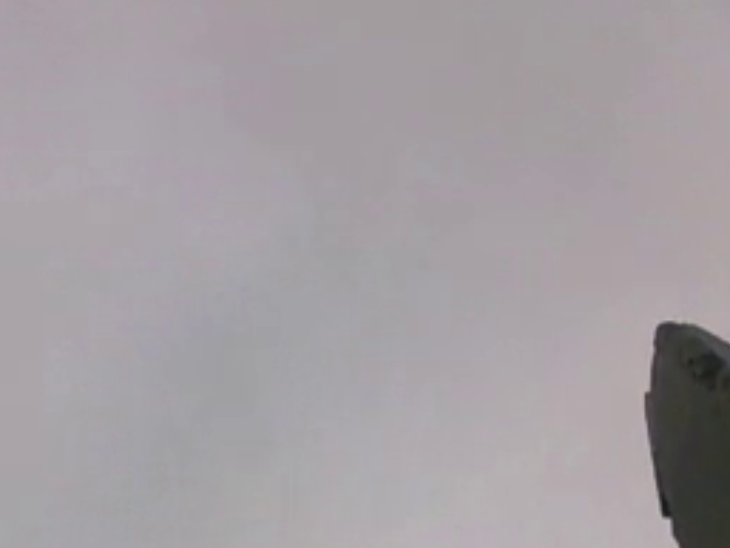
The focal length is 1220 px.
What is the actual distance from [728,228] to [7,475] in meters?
0.18

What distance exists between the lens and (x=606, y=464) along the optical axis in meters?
0.27

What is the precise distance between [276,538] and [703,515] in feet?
0.54

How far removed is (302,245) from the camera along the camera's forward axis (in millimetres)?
285

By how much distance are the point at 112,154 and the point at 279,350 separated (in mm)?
65

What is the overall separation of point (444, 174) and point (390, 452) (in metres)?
0.06

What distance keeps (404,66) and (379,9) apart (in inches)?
0.59

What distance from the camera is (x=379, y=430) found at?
0.28m

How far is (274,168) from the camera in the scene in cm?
28.7

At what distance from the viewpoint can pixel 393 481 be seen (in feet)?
0.91

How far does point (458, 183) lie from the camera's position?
27.5 centimetres

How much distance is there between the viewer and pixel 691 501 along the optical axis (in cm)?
13.7

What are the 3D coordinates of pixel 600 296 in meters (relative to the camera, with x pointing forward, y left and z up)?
(0.266, -0.050, -0.005)

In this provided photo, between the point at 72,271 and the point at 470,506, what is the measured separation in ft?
0.37

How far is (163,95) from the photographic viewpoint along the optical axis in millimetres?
295

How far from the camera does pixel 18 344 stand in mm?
304

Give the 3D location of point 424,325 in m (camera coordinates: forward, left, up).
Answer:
(0.276, -0.013, -0.011)

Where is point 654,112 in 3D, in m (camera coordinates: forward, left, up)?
(0.264, -0.062, 0.035)
